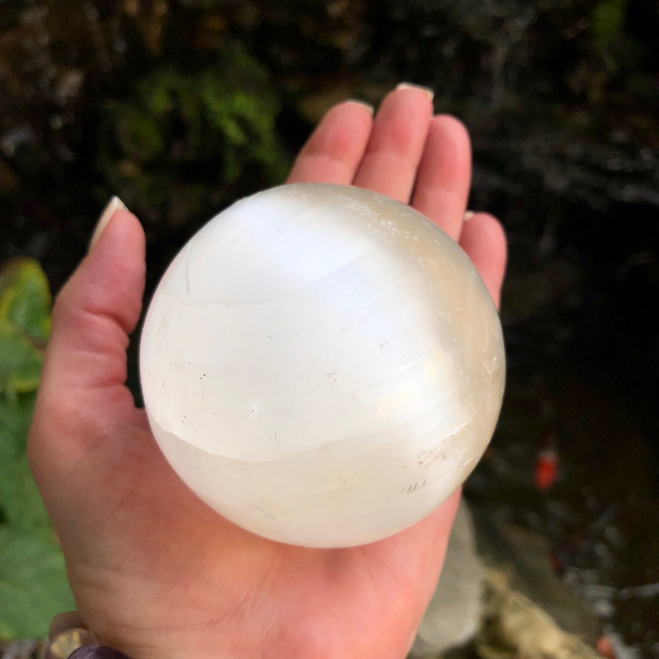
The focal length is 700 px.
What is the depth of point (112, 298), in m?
0.22
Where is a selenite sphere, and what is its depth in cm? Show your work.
Position in the image: (321, 366)
Edges: (179, 252), (464, 476)
Apparent size = sqrt((464 - 179)^2 + (476 - 252)^2) = 362 px
True size ≈ 8.9 cm
Distance from the camera = focal length * true size / apparent size = 700 * 8.9 / 362 = 17.2 cm
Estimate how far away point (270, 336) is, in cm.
16.6
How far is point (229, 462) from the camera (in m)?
0.17
